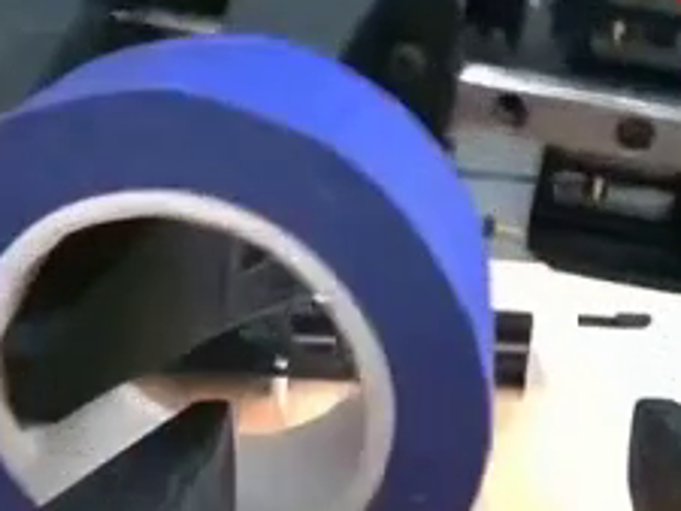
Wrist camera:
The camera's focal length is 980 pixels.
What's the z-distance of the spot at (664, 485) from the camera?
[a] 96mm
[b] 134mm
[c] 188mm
a
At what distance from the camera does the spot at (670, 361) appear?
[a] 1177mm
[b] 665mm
b
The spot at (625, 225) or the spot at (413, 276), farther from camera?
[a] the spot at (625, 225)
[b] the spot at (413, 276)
a
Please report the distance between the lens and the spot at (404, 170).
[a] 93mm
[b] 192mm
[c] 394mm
a
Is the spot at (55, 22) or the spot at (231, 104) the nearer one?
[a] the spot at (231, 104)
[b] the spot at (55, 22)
a
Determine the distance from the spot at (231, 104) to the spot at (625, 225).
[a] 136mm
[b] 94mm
b
